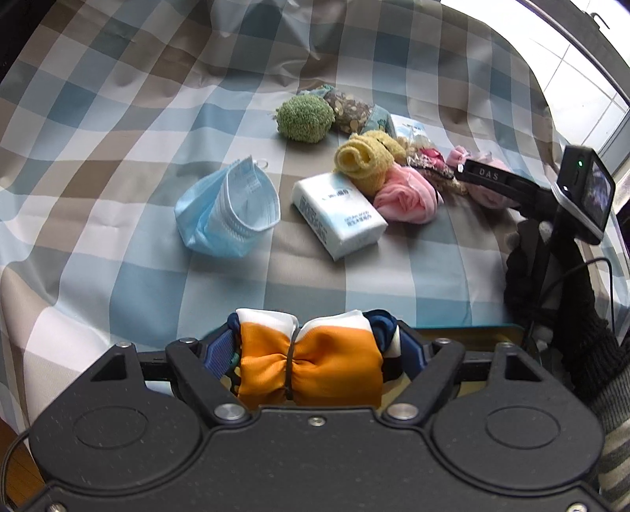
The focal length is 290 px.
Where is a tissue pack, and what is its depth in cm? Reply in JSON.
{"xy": [335, 210], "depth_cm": 23.9}
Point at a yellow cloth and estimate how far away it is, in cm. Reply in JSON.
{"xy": [362, 158], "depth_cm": 24.9}
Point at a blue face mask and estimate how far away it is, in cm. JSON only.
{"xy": [224, 214], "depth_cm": 18.9}
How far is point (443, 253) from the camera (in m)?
0.277
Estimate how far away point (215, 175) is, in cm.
21.4
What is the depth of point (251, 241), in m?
0.206
